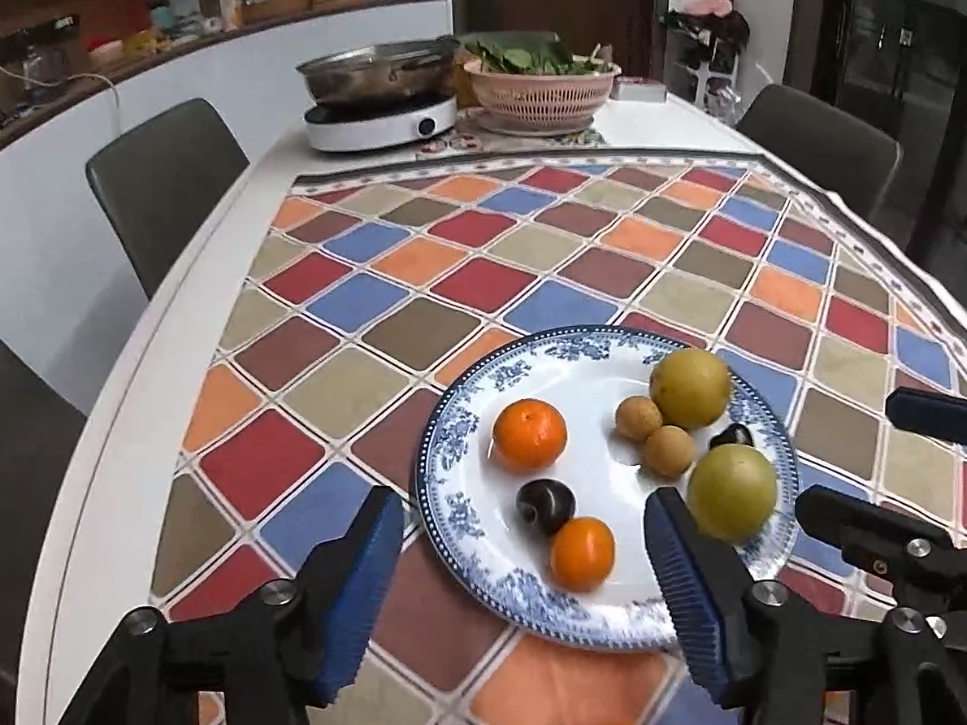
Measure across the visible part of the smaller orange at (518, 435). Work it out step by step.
Real span ≈ 3.9 cm
Edges: (493, 441), (565, 427)
Span in pixels = √((565 − 493)² + (441 − 427)²) = 73 px
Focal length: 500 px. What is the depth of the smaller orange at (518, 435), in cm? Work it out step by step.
Depth = focal length × real span / span in pixels = 500 × 3.9 / 73 = 26.7 cm
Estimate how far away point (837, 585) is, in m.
0.215
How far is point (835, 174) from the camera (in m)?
0.646
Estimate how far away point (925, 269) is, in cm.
117.1
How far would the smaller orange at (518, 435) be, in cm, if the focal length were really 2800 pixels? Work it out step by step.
Depth = focal length × real span / span in pixels = 2800 × 3.9 / 73 = 149.6 cm
